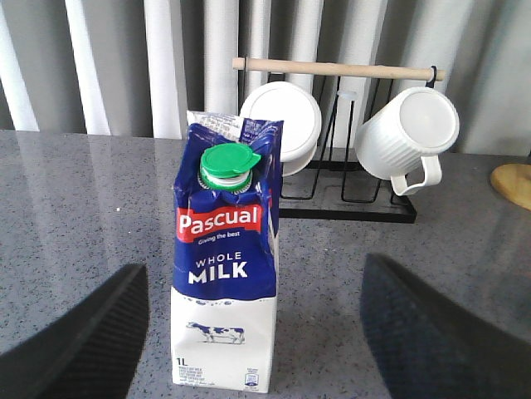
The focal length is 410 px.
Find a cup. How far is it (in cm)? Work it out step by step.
Location: (402, 139)
Opposite edges: (375, 175), (454, 107)
Size in the image = √((454 - 375)² + (175 - 107)²) = 104 px
True size ≈ 11.5 cm
Distance from the camera = focal length × true size / size in the image = 410 × 11.5 / 104 = 45.3 cm
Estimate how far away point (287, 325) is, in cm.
37.1
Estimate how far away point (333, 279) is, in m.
0.423
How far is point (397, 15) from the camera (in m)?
0.592
